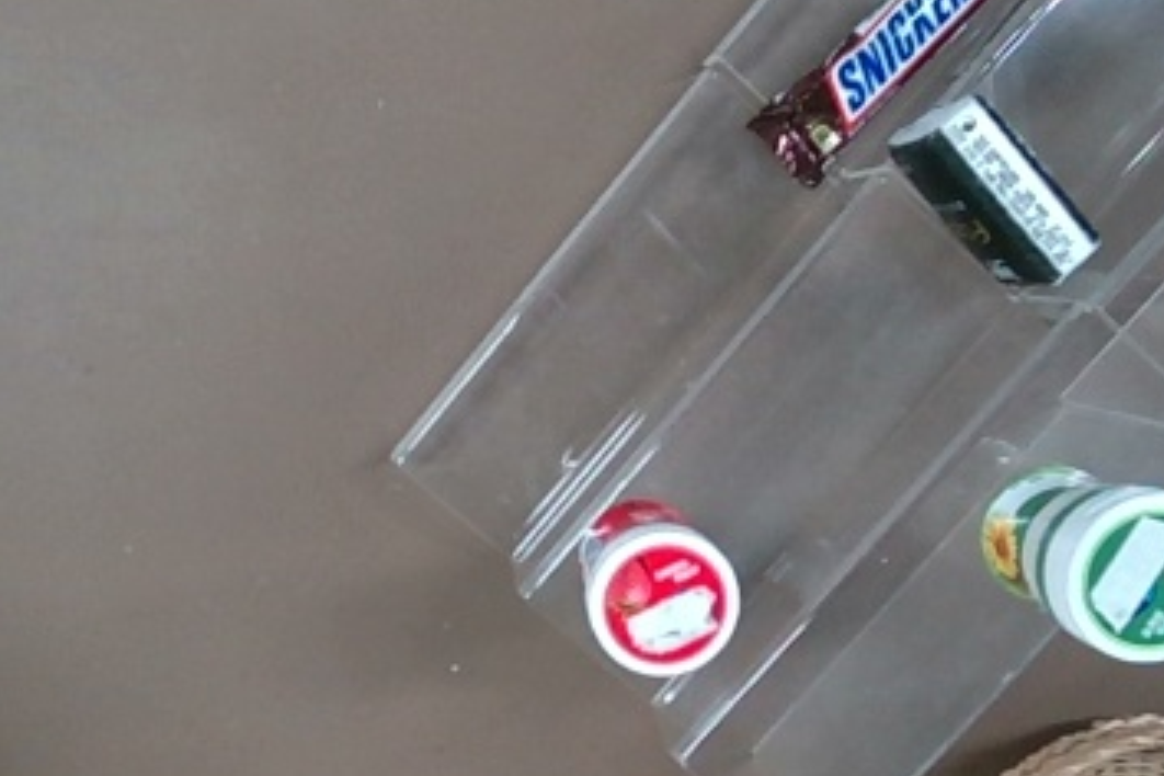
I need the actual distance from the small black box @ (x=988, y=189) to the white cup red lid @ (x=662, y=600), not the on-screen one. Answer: Looks like 176 millimeters.
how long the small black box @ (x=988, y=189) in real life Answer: Somewhere around 73 millimeters.
